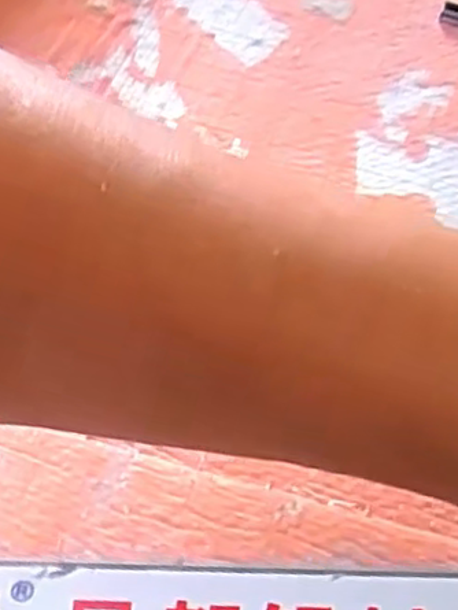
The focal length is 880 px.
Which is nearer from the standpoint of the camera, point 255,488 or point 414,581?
point 414,581

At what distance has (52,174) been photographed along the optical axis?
143mm

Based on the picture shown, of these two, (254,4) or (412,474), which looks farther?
(254,4)

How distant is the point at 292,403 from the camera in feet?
0.47

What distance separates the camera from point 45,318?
0.15m

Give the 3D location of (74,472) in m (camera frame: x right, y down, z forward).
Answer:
(-0.055, 0.060, 0.309)

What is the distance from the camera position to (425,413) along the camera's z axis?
0.13m

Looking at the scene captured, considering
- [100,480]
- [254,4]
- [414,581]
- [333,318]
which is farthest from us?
[254,4]

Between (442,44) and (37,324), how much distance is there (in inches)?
15.06

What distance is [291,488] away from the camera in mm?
308

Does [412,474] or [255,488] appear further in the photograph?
[255,488]

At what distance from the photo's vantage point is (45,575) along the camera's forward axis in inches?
8.14

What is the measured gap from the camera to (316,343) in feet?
0.45

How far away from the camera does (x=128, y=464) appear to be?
311mm

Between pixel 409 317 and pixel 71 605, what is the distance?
117mm

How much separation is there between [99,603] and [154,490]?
0.342 feet

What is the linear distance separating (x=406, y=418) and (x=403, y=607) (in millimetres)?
88

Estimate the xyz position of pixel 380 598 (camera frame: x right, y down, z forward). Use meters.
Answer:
(0.036, 0.070, 0.206)

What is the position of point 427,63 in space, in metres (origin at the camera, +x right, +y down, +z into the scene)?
(0.102, -0.123, 0.476)

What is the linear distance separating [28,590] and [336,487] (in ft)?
0.44

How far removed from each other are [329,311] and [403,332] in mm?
11

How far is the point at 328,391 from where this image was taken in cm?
13.8

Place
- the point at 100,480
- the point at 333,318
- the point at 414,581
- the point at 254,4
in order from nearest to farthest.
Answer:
the point at 333,318 < the point at 414,581 < the point at 100,480 < the point at 254,4
